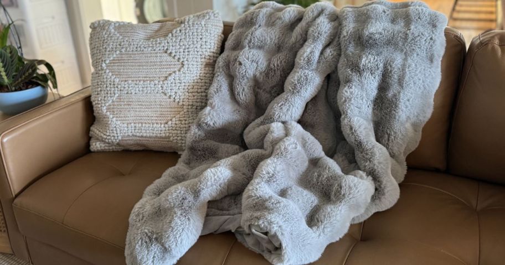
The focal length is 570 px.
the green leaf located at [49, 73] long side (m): 0.13
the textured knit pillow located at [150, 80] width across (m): 0.43
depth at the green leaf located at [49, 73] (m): 2.06
